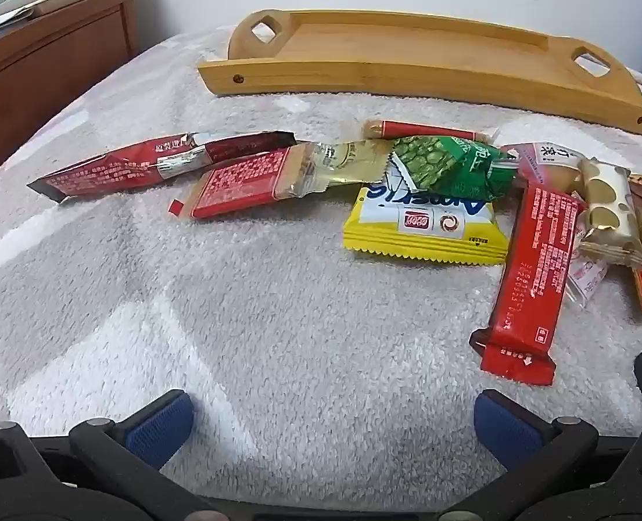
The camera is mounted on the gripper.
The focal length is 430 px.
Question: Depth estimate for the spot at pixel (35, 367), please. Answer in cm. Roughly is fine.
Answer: That's 16 cm.

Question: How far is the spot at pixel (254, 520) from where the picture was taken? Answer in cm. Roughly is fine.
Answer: Estimated at 6 cm.

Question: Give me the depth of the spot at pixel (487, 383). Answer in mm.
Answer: Around 149 mm.

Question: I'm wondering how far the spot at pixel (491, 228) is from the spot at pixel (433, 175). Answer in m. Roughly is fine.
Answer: Looks like 0.03 m.

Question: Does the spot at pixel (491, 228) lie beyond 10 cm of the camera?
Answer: Yes.

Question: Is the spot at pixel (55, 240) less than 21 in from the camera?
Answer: Yes.

